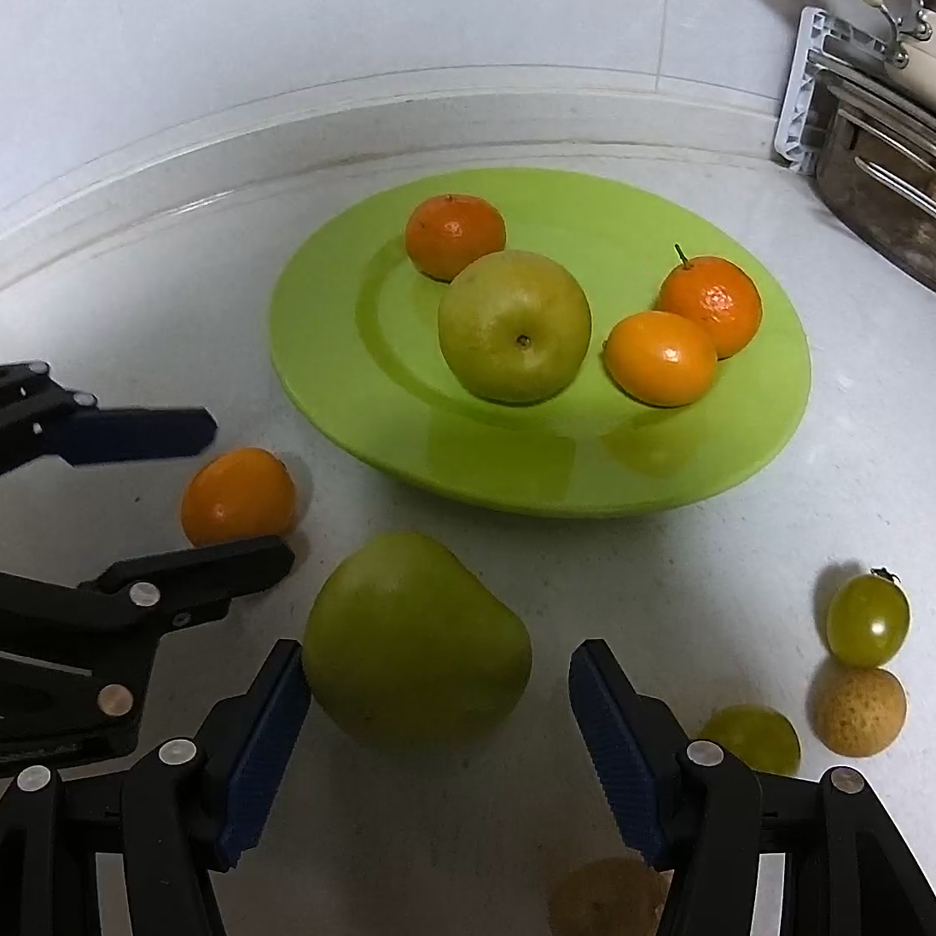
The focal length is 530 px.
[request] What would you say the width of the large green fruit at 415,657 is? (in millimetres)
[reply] 45 mm or so.
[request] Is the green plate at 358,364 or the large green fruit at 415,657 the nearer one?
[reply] That would be the large green fruit.
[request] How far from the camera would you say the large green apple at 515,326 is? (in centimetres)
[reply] The large green apple at 515,326 sits about 14.4 cm away.
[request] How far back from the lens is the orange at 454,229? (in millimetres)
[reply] I'd estimate 191 mm.
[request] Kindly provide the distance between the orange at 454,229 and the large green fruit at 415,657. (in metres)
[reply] I get 0.170 m.
